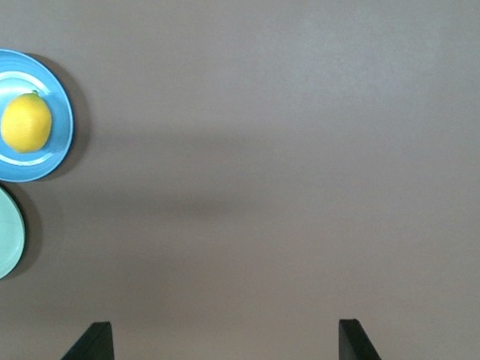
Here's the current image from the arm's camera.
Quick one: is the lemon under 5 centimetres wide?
no
